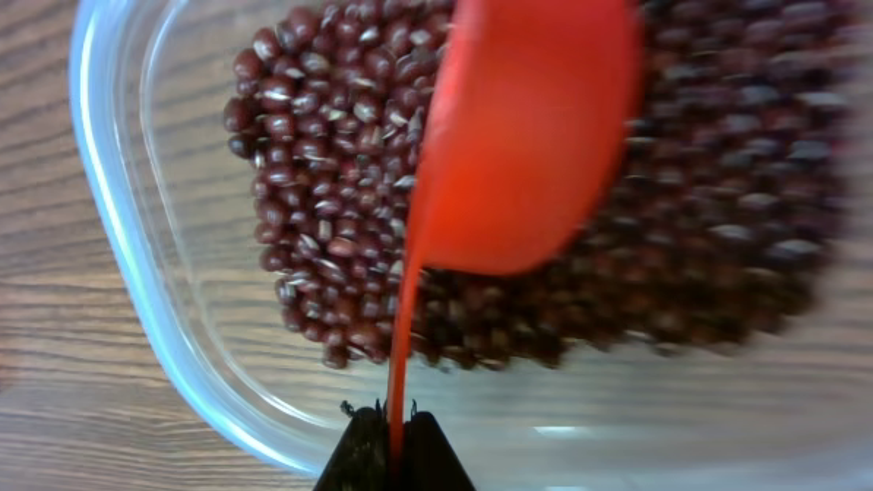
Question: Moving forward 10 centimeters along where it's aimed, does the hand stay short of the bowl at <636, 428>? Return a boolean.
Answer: False

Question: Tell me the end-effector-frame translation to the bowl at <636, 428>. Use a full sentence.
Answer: In the end effector's own frame, reaching the bowl at <636, 428> takes a move of 8.2 centimeters right, 5.3 centimeters down and 5.7 centimeters forward.

